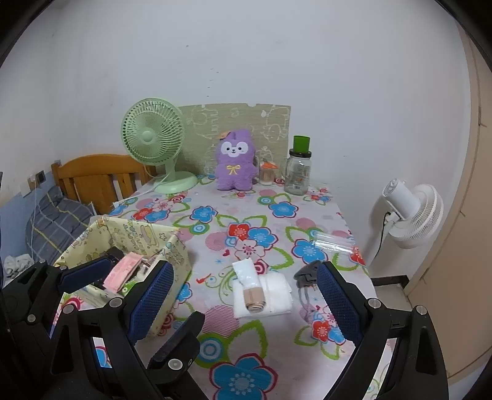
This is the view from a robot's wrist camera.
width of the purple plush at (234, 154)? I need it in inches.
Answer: Maybe 4.8 in.
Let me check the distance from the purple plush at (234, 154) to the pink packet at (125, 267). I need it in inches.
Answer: Around 18.2 in, point to point.
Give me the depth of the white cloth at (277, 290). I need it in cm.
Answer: I'd say 27.2 cm.
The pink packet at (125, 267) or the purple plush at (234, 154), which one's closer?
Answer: the pink packet
